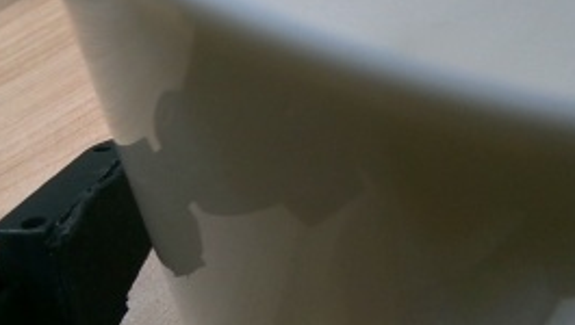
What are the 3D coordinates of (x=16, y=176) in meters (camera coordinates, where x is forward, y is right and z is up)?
(0.140, -0.078, -0.004)

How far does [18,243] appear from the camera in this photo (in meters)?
0.065

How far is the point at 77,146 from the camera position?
0.149m

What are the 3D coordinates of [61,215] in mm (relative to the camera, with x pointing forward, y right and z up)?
(69, -32, -8)

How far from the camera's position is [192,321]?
0.358 ft

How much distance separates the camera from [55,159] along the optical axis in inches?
5.71

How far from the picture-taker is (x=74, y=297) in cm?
6.8

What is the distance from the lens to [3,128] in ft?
0.497

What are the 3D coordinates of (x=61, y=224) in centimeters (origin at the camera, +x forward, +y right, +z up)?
(6.8, -3.2, -0.9)

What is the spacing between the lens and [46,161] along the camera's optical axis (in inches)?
5.67

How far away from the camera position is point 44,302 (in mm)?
67

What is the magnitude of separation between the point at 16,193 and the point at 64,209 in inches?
3.11

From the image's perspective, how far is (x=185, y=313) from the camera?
10.9 cm
